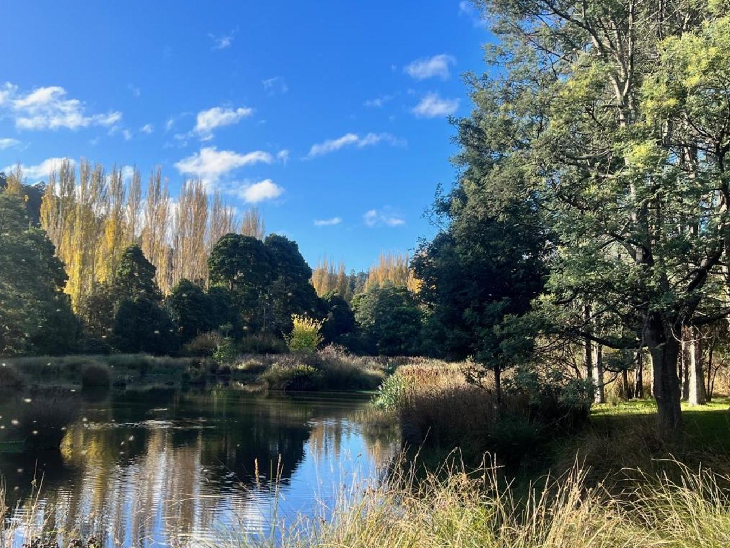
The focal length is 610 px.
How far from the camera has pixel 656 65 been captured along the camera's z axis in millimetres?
11080

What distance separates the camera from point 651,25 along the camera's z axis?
41.0ft

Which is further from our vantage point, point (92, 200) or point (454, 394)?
point (92, 200)

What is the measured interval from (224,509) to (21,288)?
28.9 metres

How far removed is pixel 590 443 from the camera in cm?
971

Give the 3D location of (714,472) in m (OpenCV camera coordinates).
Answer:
(4.31, 2.45, 7.32)

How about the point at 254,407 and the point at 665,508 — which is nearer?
the point at 665,508

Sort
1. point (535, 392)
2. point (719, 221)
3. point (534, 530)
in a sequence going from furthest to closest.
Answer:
point (535, 392), point (719, 221), point (534, 530)

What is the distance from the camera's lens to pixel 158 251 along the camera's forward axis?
57.0 m

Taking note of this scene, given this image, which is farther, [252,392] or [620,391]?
[252,392]

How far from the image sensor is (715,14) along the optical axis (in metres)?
10.2

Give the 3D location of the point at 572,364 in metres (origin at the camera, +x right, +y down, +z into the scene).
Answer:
(5.09, 2.23, 14.73)

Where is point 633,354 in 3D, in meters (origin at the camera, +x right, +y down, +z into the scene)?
(5.32, 1.61, 11.87)

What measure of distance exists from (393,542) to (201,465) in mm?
10072

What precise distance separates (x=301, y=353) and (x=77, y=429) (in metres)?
20.5

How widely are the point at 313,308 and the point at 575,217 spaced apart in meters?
37.8

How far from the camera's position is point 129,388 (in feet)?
89.2

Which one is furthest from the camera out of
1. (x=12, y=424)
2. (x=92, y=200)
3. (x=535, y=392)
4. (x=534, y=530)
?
(x=92, y=200)

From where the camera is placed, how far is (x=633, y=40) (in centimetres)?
1203

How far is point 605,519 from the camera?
3.24 meters

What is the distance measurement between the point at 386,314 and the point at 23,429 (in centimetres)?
3314

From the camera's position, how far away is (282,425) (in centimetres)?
1818

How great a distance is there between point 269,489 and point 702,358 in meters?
13.0
